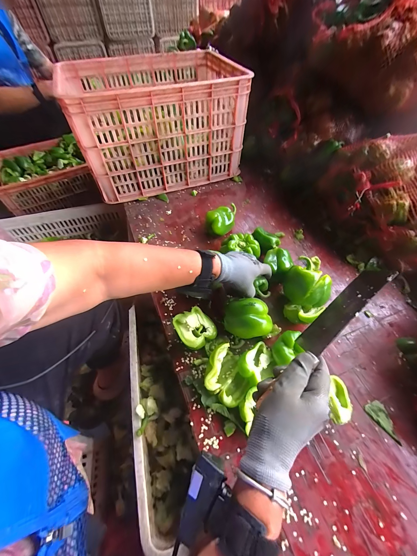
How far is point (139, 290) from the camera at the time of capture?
0.338 m

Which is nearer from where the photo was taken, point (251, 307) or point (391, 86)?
point (251, 307)

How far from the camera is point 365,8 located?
54.8cm

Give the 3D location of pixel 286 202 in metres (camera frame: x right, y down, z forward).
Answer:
(0.267, -0.262, 0.757)

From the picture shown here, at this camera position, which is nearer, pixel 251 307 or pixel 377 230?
pixel 251 307

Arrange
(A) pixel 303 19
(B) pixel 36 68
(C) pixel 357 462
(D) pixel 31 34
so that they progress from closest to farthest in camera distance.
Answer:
1. (C) pixel 357 462
2. (A) pixel 303 19
3. (B) pixel 36 68
4. (D) pixel 31 34

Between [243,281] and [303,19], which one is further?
[303,19]

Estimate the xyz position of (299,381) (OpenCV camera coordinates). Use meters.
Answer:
(0.105, 0.119, 0.253)

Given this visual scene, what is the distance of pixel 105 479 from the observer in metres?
0.645

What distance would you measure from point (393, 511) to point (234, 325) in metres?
0.356

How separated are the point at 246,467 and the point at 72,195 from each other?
1.189m

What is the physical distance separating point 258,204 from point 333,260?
29.1cm

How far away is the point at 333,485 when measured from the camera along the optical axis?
0.340 m

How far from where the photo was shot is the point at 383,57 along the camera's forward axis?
515 millimetres

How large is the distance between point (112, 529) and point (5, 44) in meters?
1.785

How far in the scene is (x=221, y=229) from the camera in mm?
605

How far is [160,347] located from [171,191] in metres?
0.508

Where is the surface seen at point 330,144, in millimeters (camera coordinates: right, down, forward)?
(363, -397, 651)

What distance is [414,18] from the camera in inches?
18.98

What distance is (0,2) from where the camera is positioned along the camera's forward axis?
106.0 cm

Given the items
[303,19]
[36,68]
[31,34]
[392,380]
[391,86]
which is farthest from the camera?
[31,34]

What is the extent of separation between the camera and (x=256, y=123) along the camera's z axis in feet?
2.836

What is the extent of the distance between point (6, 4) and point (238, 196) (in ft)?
5.073
